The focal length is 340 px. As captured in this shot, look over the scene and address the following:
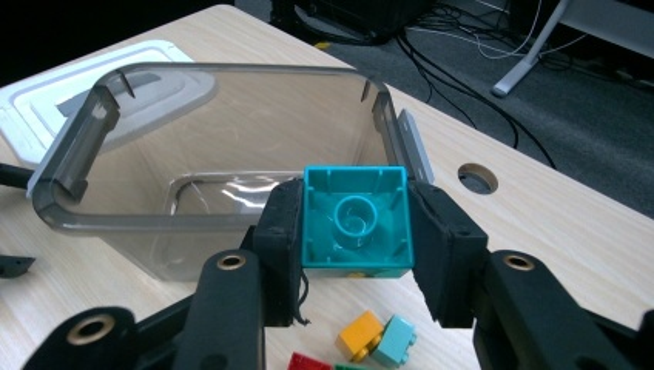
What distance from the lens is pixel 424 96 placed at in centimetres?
156.6

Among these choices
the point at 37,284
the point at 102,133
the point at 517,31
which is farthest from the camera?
the point at 517,31

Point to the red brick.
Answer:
(310, 363)

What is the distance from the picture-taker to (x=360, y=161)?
1.101ft

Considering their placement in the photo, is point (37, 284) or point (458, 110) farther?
point (458, 110)

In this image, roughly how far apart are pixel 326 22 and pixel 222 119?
1736 millimetres

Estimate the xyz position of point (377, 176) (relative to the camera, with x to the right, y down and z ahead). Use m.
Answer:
(0.015, -0.002, 0.097)

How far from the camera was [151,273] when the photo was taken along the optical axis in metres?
0.28

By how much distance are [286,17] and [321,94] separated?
152.6cm

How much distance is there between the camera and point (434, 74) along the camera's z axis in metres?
1.68

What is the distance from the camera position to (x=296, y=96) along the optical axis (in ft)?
1.03

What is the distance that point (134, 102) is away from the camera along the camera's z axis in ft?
0.95

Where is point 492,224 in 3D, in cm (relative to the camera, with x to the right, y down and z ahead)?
(18.4, 4.4, 37.0)

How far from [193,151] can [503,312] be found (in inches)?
13.61

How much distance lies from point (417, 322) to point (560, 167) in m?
1.39

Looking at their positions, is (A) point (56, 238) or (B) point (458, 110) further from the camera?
(B) point (458, 110)

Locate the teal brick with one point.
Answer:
(357,221)

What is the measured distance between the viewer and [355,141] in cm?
33.9

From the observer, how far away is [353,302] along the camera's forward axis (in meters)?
0.30
